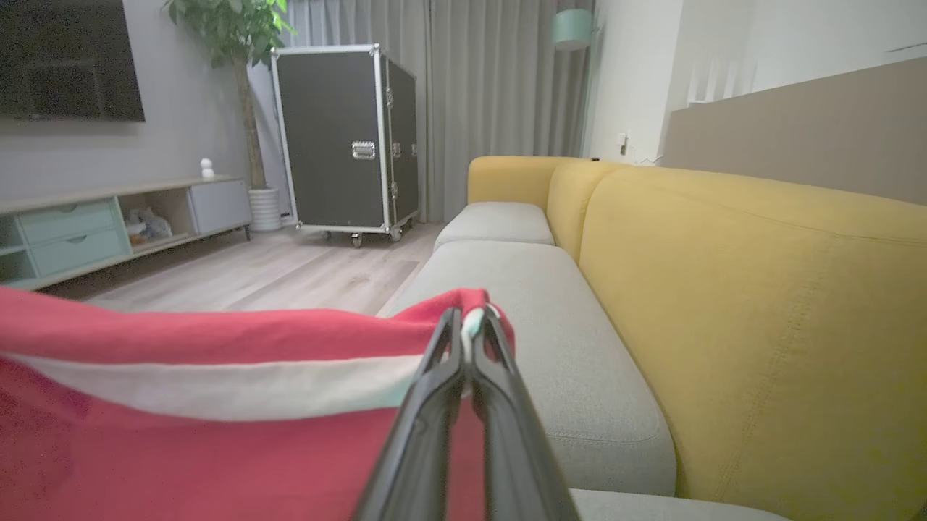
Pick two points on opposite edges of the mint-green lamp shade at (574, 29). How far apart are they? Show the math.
Real size ~ 26.4 cm
Edge pixels: (553, 29), (592, 29)
Size in pixels = 592 - 553 = 39 px
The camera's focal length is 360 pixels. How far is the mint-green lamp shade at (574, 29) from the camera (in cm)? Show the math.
Depth = focal length * real size / size in pixels = 360 * 26.4 / 39 = 243.7 cm
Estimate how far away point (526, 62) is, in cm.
300.4
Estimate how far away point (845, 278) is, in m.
0.366
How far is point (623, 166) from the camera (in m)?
1.433
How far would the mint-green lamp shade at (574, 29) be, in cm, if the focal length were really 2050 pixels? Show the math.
Depth = focal length * real size / size in pixels = 2050 * 26.4 / 39 = 1387.7 cm
